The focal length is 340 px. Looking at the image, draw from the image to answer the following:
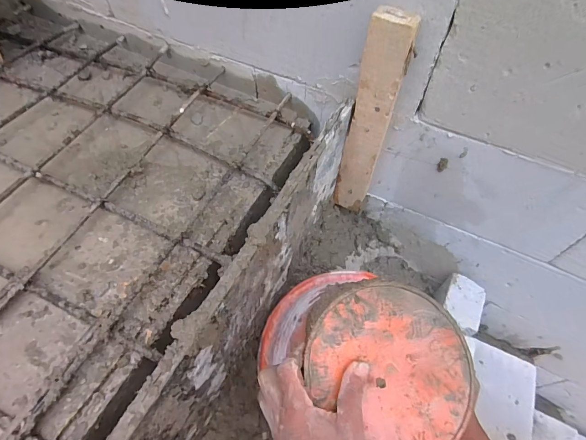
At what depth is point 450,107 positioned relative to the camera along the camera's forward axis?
489 mm

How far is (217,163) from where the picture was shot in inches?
22.44

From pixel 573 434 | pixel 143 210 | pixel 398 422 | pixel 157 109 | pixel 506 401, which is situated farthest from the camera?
pixel 573 434

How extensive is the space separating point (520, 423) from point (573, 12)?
781 millimetres

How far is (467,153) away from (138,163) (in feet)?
1.685

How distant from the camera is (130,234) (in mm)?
490

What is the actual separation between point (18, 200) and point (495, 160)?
2.368 feet

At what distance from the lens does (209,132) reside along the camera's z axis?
1.997 ft

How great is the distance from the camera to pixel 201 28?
610 mm

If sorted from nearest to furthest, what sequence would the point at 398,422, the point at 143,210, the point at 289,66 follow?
the point at 398,422 → the point at 143,210 → the point at 289,66

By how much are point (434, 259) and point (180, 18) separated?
70.9cm

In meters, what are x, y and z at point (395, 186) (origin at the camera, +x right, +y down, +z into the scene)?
(0.202, -0.065, 0.663)

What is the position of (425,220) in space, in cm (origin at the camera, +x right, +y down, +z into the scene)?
(27.2, 0.1, 68.9)

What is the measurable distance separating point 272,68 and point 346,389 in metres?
0.509

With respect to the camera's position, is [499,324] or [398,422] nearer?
[398,422]

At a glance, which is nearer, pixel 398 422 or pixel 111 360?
pixel 398 422

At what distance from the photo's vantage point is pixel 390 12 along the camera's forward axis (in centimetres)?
41.9

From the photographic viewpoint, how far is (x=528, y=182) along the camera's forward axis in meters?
0.515

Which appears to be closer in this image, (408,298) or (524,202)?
(408,298)

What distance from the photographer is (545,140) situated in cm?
45.9

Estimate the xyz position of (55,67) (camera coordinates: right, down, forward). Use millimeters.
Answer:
(-484, -311, 714)

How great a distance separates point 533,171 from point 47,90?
0.825 m

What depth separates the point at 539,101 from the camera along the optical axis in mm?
426
